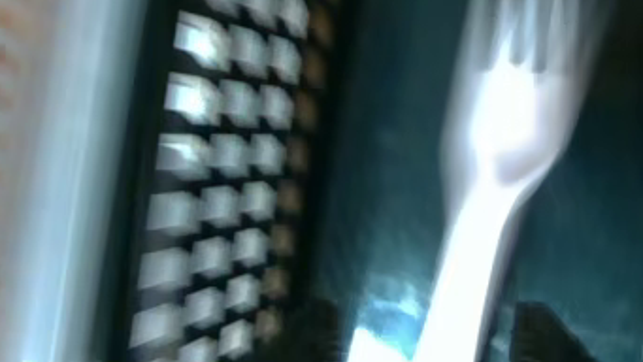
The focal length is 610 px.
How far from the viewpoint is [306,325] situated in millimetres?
91

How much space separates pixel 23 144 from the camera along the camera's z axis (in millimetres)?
249

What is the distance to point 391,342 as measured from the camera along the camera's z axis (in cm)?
18.8

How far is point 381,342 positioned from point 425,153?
5.8 cm

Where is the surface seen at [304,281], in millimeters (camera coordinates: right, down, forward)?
(-4, 31, 197)

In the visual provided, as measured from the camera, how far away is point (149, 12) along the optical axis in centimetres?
12.1

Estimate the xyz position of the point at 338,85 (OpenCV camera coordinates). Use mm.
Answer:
(6, -29, 188)

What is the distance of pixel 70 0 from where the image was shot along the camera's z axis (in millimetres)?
236

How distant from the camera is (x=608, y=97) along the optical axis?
0.156 m

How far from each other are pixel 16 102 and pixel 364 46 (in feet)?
0.468

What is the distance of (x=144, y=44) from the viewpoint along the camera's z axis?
12.2 centimetres

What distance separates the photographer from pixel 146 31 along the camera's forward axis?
0.400 ft

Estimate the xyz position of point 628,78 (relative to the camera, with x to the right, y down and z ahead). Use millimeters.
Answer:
(84, -28, 154)

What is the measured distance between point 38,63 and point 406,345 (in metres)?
0.170

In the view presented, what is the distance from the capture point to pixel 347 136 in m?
0.190
